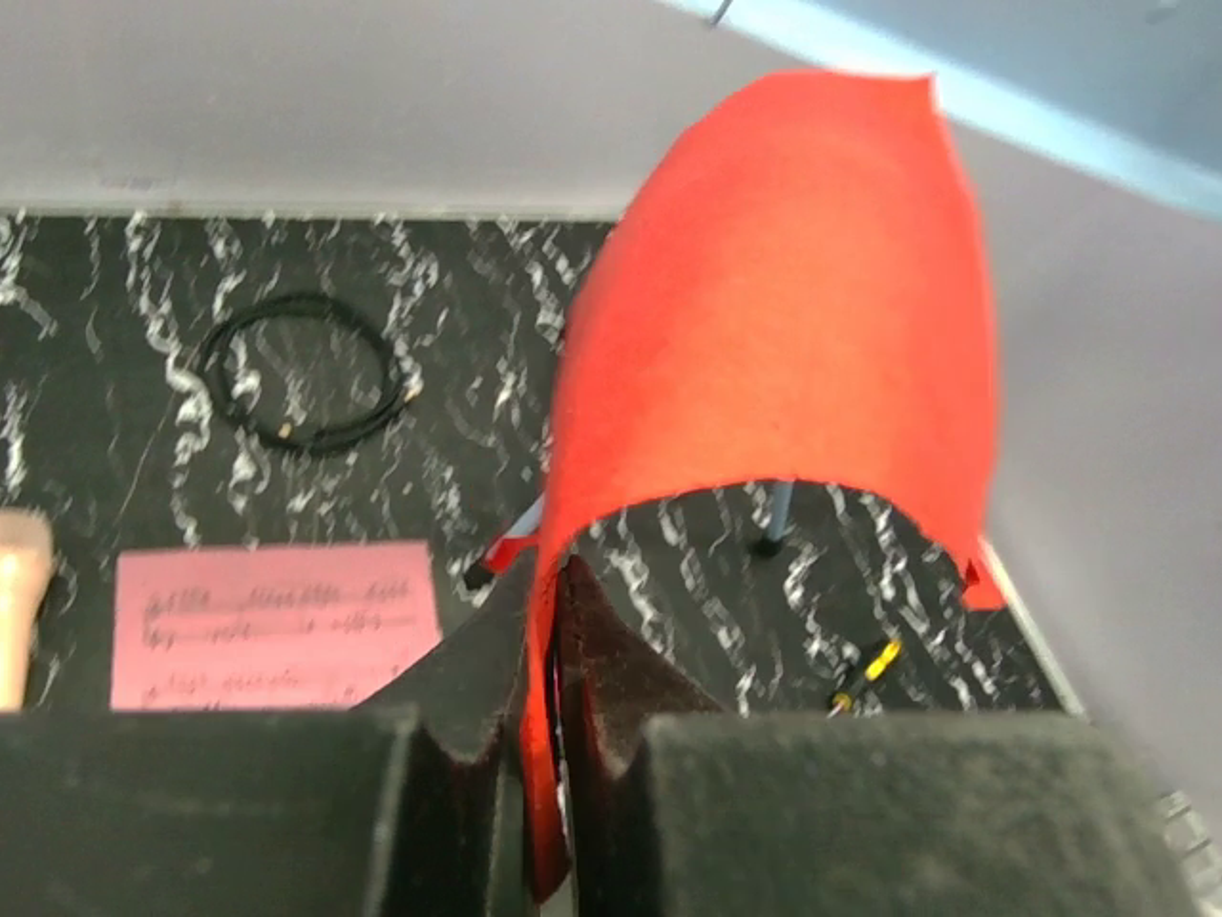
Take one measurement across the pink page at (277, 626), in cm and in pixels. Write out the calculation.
Actual size ≈ 20.8 cm
Opposite edges: (115, 632), (435, 622)
Size in the image = √((435 - 115)² + (632 - 622)²) = 320 px
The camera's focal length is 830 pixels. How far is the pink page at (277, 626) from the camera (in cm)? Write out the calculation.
Depth = focal length · actual size / size in the image = 830 · 20.8 / 320 = 54.0 cm
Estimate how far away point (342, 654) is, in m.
0.567
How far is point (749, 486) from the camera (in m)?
0.774
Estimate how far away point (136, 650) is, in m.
0.522
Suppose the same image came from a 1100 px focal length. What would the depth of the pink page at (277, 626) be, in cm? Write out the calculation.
Depth = focal length · actual size / size in the image = 1100 · 20.8 / 320 = 71.5 cm
